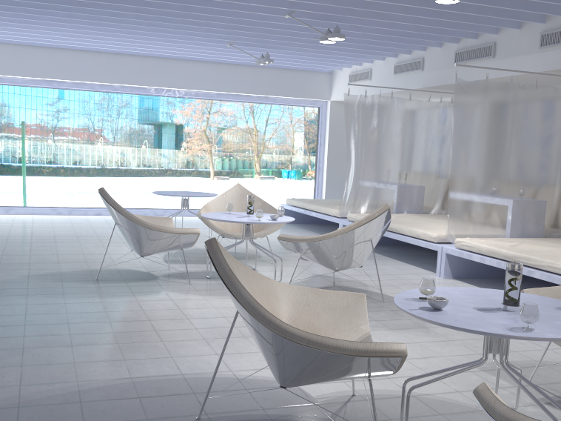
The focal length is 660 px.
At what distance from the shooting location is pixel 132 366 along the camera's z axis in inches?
129

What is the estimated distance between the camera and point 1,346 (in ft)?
11.5

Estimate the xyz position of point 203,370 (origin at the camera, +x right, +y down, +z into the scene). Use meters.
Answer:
(-0.39, 0.81, 3.27)

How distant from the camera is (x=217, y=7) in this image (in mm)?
6392

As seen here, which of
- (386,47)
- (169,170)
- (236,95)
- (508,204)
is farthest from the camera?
(169,170)

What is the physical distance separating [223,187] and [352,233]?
25.3ft

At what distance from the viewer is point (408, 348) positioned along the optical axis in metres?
3.85

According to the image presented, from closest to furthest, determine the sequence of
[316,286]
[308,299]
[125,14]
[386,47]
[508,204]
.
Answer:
[308,299] → [316,286] → [508,204] → [125,14] → [386,47]

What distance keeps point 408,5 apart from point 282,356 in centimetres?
444

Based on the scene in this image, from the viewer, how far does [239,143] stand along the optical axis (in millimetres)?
12467

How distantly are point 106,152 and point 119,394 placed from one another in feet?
30.3

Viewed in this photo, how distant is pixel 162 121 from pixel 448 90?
545 cm

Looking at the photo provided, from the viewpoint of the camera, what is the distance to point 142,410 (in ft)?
9.00

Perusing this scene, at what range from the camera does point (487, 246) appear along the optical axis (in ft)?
18.5

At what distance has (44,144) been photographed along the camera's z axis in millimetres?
11267

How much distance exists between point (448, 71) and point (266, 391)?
232 inches

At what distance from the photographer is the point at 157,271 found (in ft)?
19.1

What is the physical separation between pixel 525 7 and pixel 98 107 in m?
7.74

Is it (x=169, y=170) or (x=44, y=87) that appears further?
(x=169, y=170)

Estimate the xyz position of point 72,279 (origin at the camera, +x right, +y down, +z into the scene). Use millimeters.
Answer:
(-1697, 564, 5296)

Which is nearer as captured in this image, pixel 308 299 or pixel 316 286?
pixel 308 299

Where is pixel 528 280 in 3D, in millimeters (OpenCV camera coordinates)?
(2370, 671, 6318)

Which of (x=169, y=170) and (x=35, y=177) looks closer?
(x=35, y=177)
